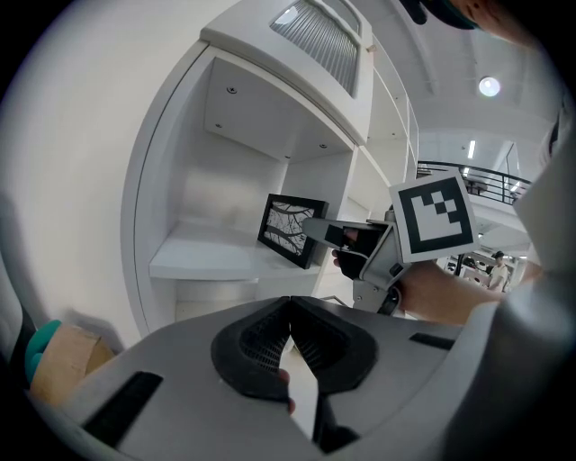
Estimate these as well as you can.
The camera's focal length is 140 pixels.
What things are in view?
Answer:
A white cabinet with shelves, a black-framed picture, two grippers, a black-and-white marker, a person's arm, a brown and teal object, and a ceiling light are in view.
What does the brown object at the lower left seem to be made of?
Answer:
It looks like it's made of cardboard or brown paper.
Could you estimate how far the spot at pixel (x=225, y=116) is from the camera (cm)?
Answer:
It's 19.6 centimeters away.
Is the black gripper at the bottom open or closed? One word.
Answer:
Closed
